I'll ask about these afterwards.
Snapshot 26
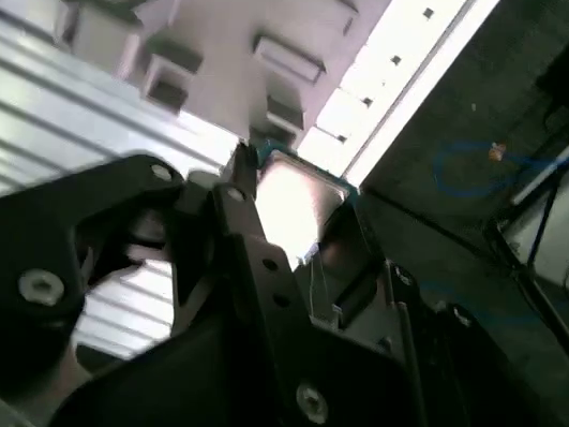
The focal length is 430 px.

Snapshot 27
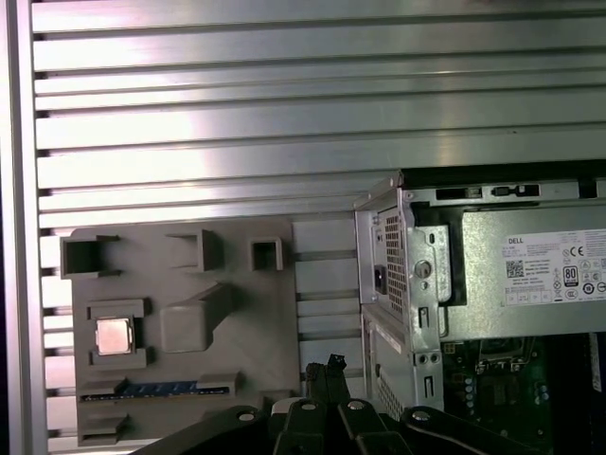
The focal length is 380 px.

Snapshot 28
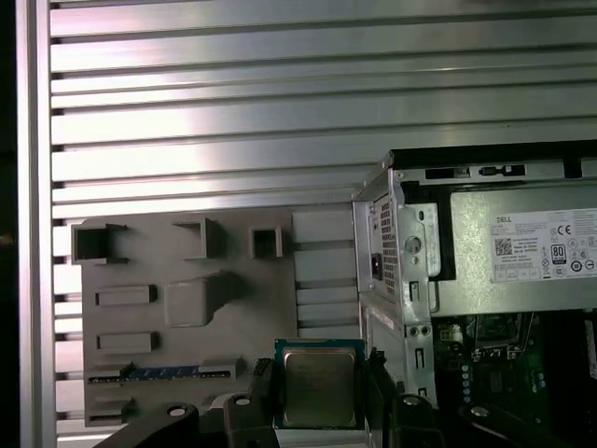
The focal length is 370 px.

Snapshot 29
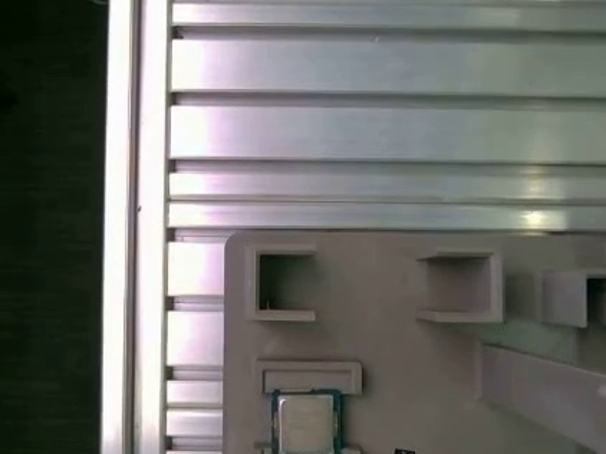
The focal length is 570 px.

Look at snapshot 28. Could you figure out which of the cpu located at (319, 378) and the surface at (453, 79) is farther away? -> The surface at (453, 79)
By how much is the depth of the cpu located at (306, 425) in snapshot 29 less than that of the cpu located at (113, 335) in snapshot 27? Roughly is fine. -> 5 cm
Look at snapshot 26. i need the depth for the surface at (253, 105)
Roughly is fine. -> 37 cm
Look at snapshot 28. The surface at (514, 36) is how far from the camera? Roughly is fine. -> 40 cm
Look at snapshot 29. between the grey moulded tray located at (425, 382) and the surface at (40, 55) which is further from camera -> The surface at (40, 55)
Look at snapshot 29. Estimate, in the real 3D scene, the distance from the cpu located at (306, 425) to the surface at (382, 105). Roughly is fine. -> 19 cm
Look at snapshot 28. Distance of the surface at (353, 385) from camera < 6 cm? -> Nope
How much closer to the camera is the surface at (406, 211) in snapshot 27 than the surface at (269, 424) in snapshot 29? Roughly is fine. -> 10 cm
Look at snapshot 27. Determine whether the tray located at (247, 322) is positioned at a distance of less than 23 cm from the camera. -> Nope
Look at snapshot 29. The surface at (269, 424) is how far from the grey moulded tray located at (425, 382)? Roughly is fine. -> 9 cm
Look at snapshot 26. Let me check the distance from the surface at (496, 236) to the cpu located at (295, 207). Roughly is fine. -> 131 cm
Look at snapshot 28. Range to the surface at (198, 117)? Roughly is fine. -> 40 cm
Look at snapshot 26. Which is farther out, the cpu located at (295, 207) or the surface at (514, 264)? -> The surface at (514, 264)
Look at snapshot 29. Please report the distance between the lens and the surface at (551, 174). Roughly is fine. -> 35 cm
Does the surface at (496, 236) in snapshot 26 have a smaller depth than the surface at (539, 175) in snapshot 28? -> Nope
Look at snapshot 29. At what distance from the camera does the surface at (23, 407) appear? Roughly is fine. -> 111 cm
